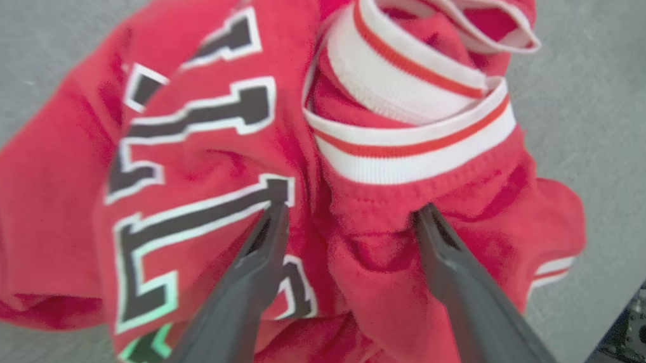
Operator: Does the garment at (x=203, y=153) fall at a range of less than 16 cm from the camera? Not visible? Then just say skip.
Robot: yes
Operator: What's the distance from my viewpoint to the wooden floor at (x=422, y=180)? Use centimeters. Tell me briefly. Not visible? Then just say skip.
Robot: skip
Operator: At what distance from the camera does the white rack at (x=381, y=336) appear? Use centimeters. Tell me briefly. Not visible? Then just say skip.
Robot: skip
Operator: Tell me the distance from the viewpoint to the point at (x=172, y=296). Use centimeters. Use a full sentence.
Robot: The point at (x=172, y=296) has a depth from the camera of 9.2 cm.
